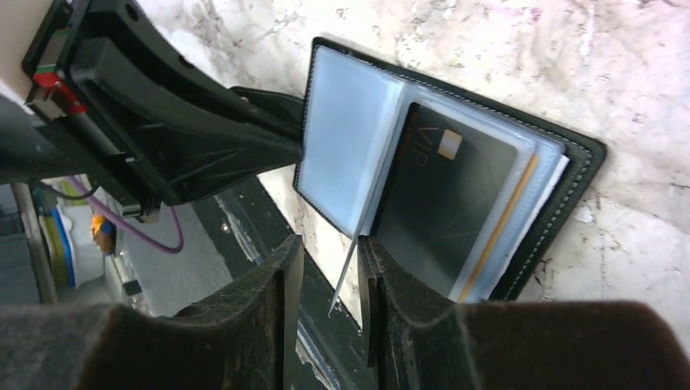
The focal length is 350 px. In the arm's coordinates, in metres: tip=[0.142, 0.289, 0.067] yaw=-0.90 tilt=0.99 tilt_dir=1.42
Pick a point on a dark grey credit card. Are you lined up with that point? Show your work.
Dark grey credit card: at (453, 162)
Spot straight below the gripper: (395, 220)
Gap right in the image ≈ 0.032 m
Gap up in the image ≈ 0.032 m
Image right, in the arm's axes = (cos(yaw), sin(yaw)) = (cos(-0.90), sin(-0.90)) = (0.622, -0.783)
Image up, in the arm's axes = (-sin(yaw), cos(yaw)) = (0.783, 0.622)
Move = gap right × image right + gap up × image up = 0.032 × (0.622, -0.783) + 0.032 × (0.783, 0.622) = (0.045, -0.005) m
New position = tip + move = (0.142, 0.289) + (0.045, -0.005) = (0.187, 0.284) m
Length of the move = √(0.045² + (-0.005)²) = 0.045 m
Lined up (within 0.02 m)? 0.045 ≥ 0.02, so no
